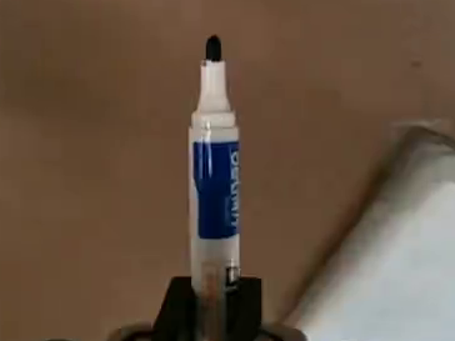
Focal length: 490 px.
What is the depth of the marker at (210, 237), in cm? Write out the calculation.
Real span ≈ 1.4 cm
Opposite edges: (191, 237), (239, 237)
Apparent span = 239 - 191 = 48 px
Distance from the camera = focal length * real span / apparent span = 490 * 1.4 / 48 = 14.3 cm
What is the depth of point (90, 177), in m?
0.259
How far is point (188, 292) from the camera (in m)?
0.138
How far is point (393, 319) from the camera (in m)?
0.313
